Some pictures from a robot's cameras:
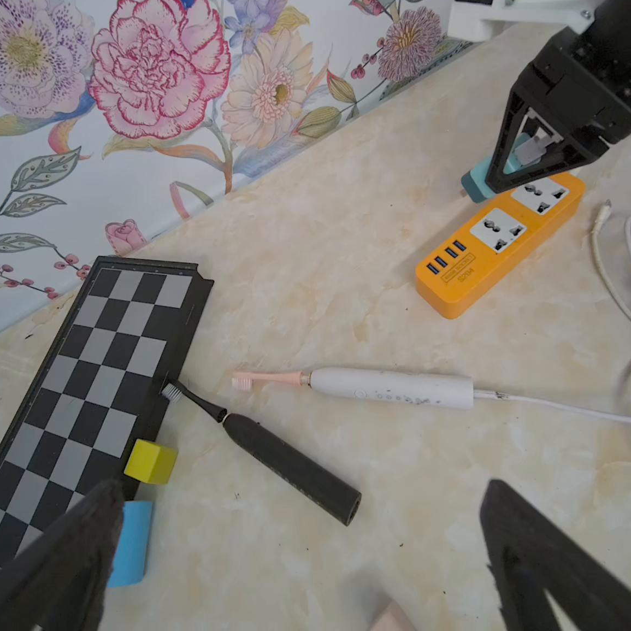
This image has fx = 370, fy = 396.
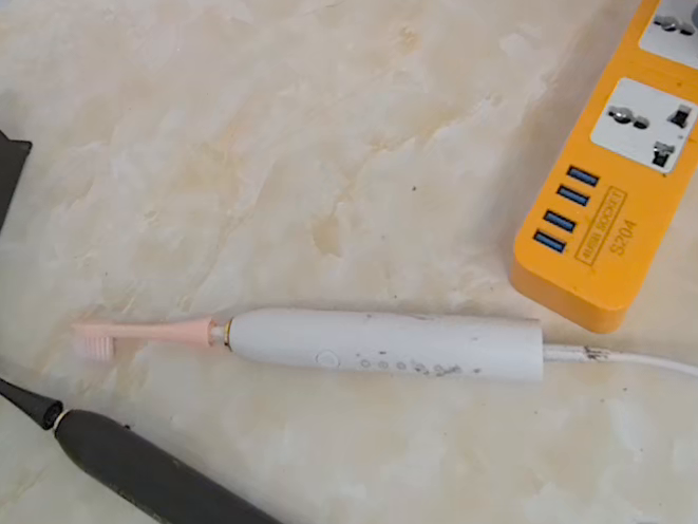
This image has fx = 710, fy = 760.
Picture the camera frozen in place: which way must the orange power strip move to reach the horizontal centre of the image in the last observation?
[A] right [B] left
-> [B] left
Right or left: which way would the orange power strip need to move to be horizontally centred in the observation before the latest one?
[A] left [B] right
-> [A] left
